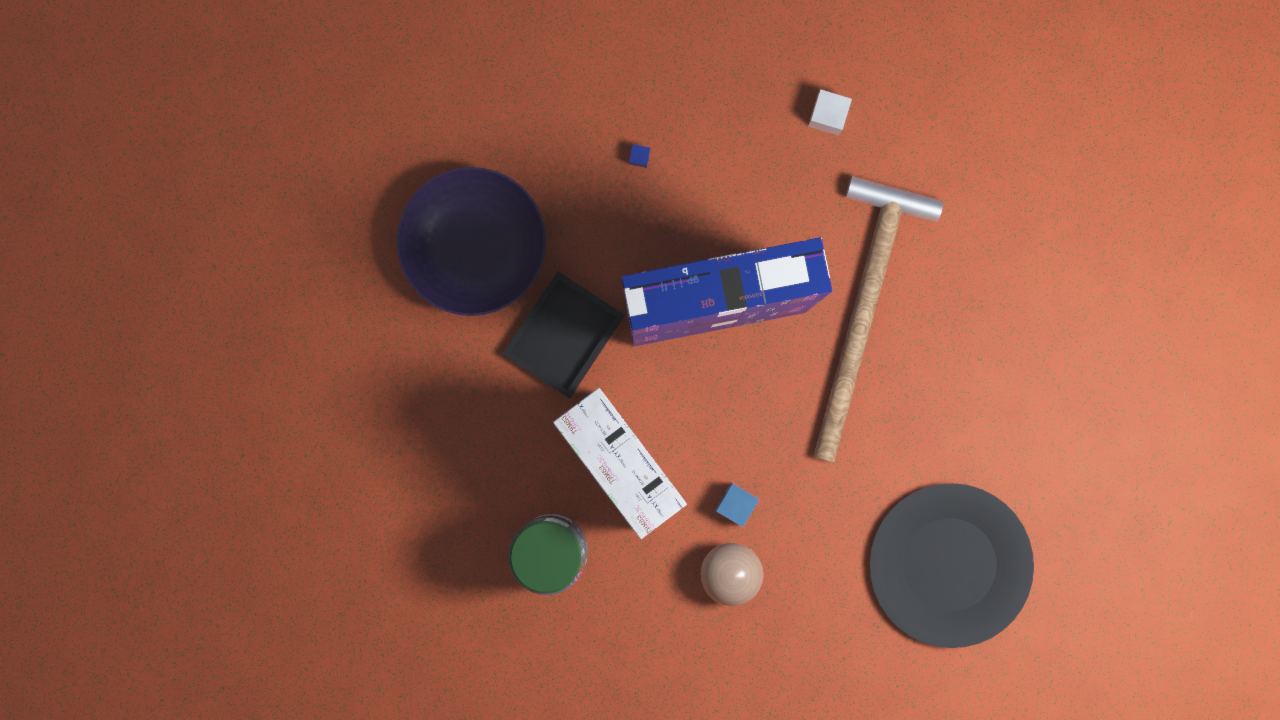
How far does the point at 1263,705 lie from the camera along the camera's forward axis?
202.7 cm

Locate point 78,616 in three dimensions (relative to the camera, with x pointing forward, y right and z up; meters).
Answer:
(2.035, -0.652, -0.298)

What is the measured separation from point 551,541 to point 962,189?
637 millimetres

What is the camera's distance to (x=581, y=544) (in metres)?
1.925

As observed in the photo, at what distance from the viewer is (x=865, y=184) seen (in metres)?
2.031

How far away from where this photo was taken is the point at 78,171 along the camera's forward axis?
81.07 inches

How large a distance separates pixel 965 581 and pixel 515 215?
674 mm

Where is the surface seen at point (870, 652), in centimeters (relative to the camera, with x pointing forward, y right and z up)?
(203.1, 26.7, -33.9)

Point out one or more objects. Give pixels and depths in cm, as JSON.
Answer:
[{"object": "box", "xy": [726, 291], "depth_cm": 175.2}, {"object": "tray", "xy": [563, 334], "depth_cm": 204.6}]

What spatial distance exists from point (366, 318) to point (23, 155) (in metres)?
0.448

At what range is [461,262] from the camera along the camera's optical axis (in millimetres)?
2049

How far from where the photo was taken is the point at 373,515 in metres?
2.040

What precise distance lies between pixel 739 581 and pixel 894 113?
578 millimetres

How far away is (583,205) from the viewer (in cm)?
205.6

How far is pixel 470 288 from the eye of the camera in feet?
6.709
